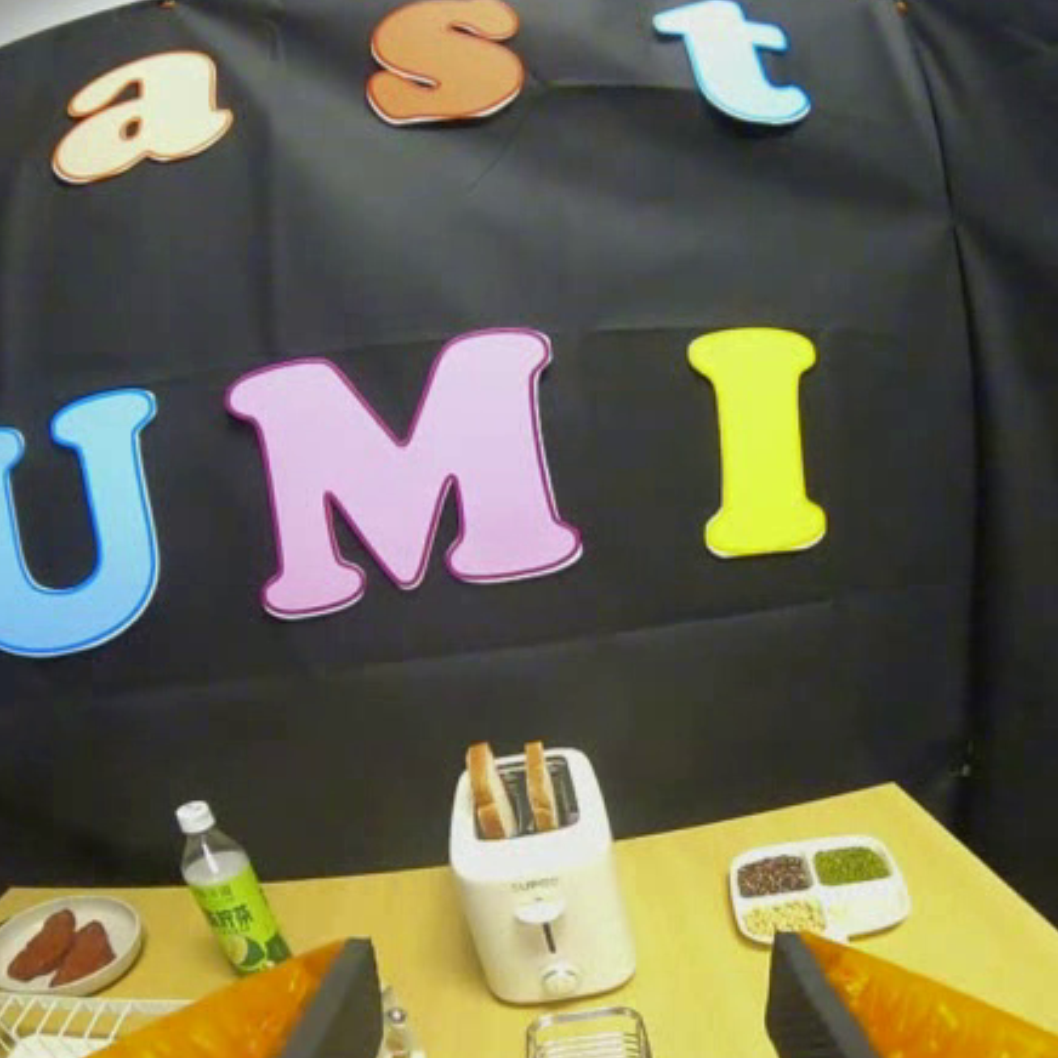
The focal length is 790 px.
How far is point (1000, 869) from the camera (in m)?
1.081
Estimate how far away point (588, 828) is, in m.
0.584
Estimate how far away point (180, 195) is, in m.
0.683
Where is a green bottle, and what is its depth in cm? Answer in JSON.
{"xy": [219, 874], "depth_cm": 59.1}
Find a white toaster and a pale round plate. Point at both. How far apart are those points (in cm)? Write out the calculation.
White toaster: at (542, 891), depth ≈ 54.8 cm
Pale round plate: at (110, 911), depth ≈ 72.0 cm
Gap in the image plane ≈ 51.2 cm
Depth gap = 72.0 − 54.8 = 17.2 cm
Straight-line distance = √(gap in the image plane² + depth gap²) = √(51.2² + 17.2²) = 54.0 cm
